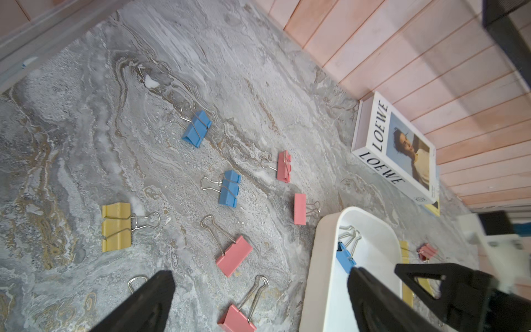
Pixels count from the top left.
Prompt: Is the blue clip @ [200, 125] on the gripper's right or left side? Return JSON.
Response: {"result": "left"}

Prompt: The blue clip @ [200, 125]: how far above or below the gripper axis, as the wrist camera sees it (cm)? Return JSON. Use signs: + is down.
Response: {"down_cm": -1.6}

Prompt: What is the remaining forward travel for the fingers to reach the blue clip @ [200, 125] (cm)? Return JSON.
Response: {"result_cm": 22.4}

